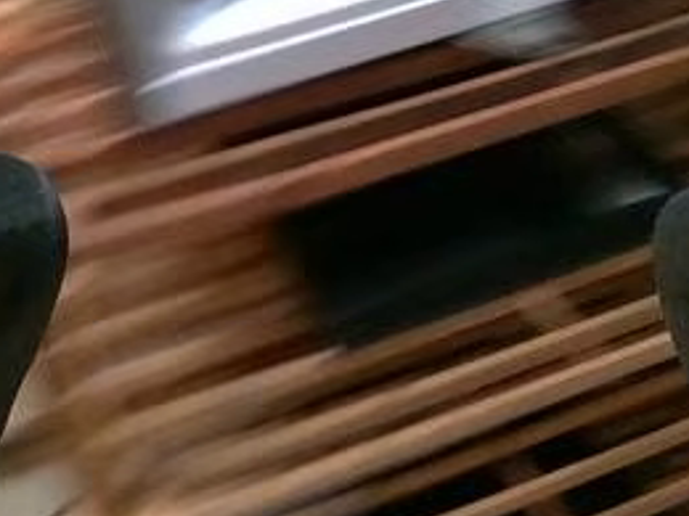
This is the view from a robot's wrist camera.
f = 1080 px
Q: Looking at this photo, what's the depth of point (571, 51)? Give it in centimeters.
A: approximately 54.5cm
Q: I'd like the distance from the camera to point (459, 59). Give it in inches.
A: approximately 22.1in
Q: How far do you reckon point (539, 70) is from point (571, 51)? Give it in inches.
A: approximately 0.9in
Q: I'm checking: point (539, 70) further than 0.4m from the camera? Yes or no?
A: yes
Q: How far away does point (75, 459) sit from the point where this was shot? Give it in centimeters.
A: approximately 54.1cm
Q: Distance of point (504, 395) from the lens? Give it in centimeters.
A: approximately 63.4cm
